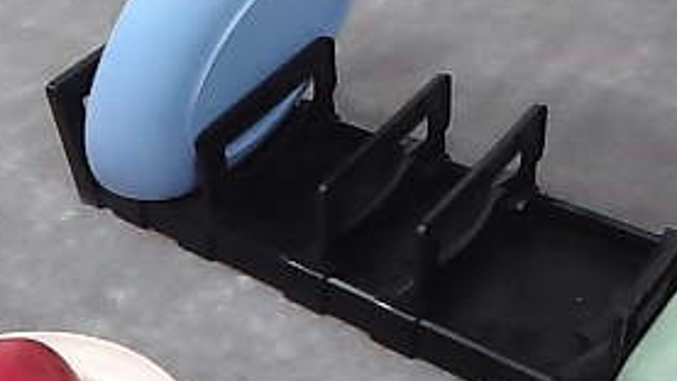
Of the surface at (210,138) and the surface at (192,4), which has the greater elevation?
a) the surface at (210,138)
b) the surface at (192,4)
b
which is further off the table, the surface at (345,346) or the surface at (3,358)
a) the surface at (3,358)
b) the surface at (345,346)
a
